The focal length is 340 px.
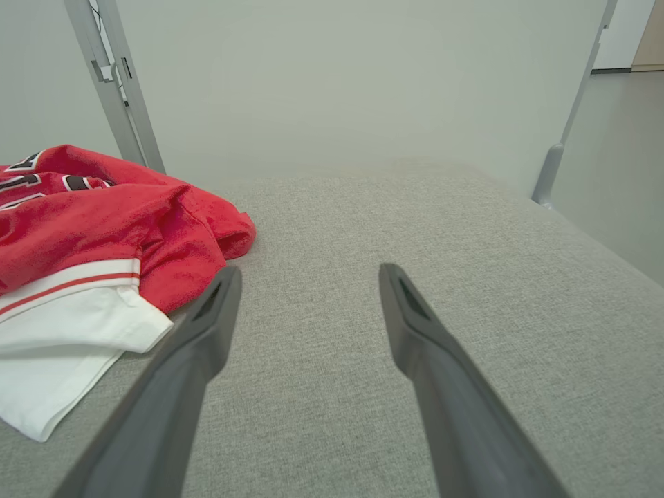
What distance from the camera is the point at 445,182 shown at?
1.459 ft

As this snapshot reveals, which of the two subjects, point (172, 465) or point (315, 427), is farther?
point (315, 427)

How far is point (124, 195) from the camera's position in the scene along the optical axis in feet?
0.767

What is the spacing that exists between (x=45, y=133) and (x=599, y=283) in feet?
2.835

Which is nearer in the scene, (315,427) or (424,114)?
(315,427)

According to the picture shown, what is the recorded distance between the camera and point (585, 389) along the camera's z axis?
21.9cm

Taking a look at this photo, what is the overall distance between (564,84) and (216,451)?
99.8cm

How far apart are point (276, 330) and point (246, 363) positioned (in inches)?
1.24

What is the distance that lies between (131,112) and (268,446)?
67.6 cm

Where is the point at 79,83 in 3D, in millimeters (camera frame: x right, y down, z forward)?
(-461, -304, 571)

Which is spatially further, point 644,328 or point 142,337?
point 644,328

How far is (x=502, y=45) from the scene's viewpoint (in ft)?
2.400

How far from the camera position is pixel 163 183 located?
10.56 inches

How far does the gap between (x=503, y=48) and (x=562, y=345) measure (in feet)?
2.351

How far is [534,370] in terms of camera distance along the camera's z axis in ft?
0.744

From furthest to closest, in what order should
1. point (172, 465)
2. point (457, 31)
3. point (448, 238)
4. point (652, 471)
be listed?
point (457, 31) > point (448, 238) > point (652, 471) > point (172, 465)

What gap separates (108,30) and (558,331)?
0.752 metres

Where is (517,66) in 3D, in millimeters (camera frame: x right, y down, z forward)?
(399, -393, 767)

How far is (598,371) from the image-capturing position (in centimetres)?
22.9

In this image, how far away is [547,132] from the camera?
0.884m

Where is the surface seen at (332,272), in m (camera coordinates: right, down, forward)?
(0.000, 0.019, 0.287)

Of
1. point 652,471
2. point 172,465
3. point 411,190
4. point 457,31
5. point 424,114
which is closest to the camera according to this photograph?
point 172,465

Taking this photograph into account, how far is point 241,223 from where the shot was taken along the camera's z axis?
295 mm
